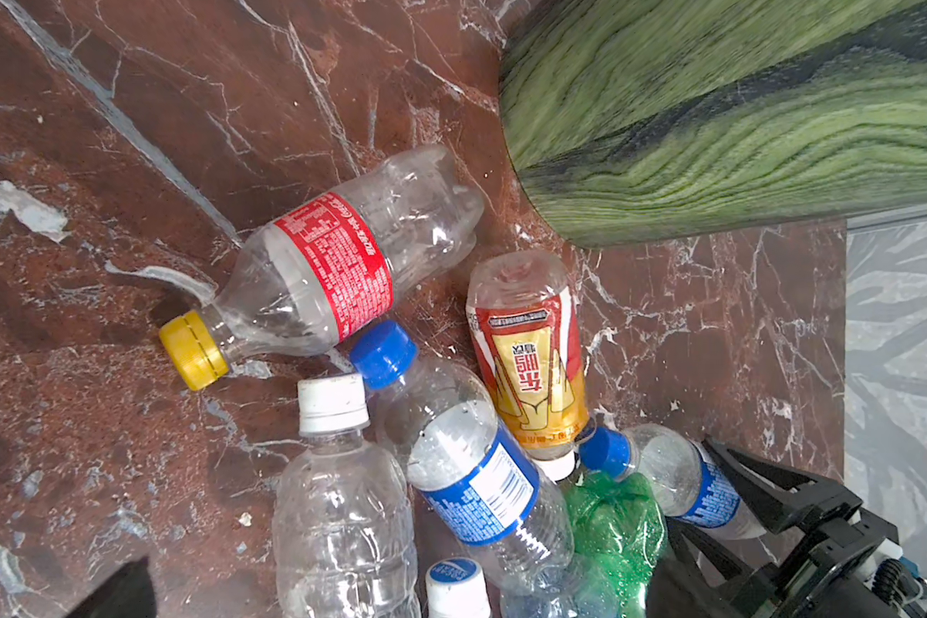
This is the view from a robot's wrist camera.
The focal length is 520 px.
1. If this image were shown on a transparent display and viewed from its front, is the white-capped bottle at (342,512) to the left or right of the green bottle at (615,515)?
Left.
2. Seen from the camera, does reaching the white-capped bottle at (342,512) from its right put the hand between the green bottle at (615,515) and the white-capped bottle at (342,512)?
Yes.
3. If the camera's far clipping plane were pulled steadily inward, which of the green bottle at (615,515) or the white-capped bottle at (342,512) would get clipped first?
The green bottle.
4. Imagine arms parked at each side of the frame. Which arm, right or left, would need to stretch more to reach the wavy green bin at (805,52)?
Left.
